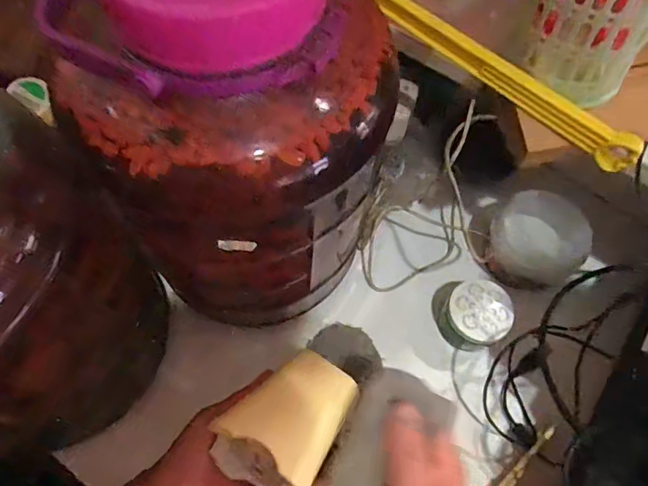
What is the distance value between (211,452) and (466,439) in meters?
0.258

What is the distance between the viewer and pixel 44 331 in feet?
1.372

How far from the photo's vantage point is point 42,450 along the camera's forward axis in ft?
1.410

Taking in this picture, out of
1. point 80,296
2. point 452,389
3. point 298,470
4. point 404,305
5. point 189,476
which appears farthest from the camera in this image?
point 404,305

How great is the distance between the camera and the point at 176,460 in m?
0.340

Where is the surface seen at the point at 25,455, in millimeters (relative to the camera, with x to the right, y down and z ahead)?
(-264, 188, 421)

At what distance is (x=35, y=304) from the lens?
40.6 cm

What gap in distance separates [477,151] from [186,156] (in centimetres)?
39.8

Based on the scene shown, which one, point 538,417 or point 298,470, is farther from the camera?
point 538,417

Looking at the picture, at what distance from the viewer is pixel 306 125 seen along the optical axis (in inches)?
10.53

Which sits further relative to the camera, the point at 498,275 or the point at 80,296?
the point at 498,275

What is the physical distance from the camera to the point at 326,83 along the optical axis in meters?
0.276

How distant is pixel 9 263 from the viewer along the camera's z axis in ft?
1.249

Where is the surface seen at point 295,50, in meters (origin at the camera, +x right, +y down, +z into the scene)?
(-0.014, -0.099, 0.244)

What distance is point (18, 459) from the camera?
418mm

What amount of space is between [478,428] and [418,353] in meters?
0.091

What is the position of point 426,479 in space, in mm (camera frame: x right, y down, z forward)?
(64, 147, 296)

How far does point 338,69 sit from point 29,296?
319mm

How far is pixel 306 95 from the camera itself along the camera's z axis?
10.27 inches

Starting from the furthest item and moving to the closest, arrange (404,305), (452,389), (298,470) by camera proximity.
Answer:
(404,305)
(452,389)
(298,470)

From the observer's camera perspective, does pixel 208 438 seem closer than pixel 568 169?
Yes

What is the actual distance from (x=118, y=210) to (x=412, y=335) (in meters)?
0.321

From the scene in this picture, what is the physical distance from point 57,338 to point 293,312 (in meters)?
0.216
